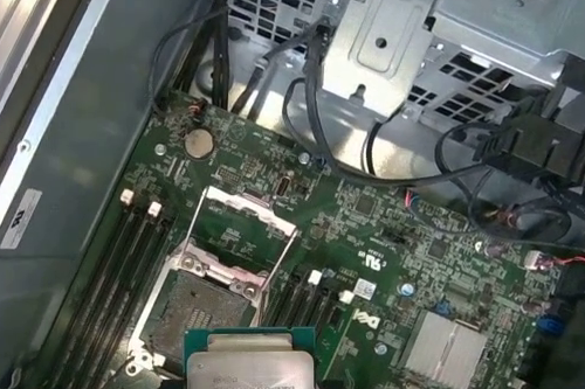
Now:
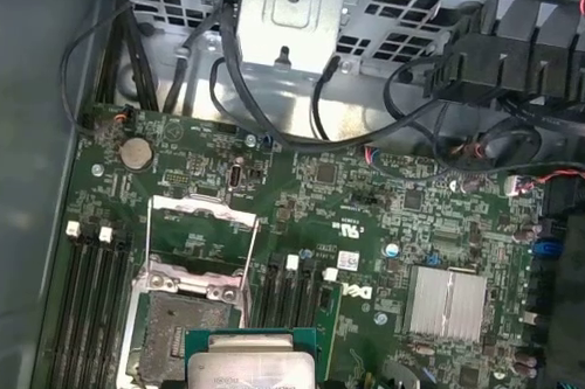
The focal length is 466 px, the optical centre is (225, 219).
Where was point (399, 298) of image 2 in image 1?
[402, 335]
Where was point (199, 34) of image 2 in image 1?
[282, 50]
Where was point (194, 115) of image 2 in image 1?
[258, 121]
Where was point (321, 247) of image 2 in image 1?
[343, 270]
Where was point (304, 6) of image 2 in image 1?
[389, 53]
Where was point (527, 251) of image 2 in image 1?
[531, 323]
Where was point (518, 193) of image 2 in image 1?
[537, 268]
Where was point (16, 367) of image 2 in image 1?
[46, 306]
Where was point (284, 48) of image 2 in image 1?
[362, 86]
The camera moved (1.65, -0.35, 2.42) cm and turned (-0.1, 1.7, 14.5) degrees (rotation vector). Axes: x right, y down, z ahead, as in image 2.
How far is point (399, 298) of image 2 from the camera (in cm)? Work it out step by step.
Same point in image 1: (402, 335)
Lens distortion: small
Corrected for the turn = (402, 335) rotated by (0.1, -1.7, -14.5) degrees = (409, 287)
Disparity in y = 287 − 298 = -11 px
Pixels from centre = 287 − 219 = 68 px
Depth = (focal length × move down − pixels from centre × move ahead) / disparity = (466 × (-0.35) − 68 × 2.42) / (-11) = (-163.1 − 164.56) / (-11) = -327.66 / (-11) = 29.8 cm
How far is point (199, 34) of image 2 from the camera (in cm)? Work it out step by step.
Same point in image 1: (282, 50)
Lens distortion: small
Corrected for the turn = (282, 50) rotated by (0.1, -1.7, -14.5) degrees = (224, 42)
Disparity in x = 224 − 199 = 25 px
Pixels from centre = 224 − 225 = -1 px
Depth = (focal length × move right − pixels from centre × move ahead) / disparity = (466 × 1.65 − (-1) × 2.42) / 25 = (768.9 − (-2.42)) / 25 = 771.32 / 25 = 30.9 cm
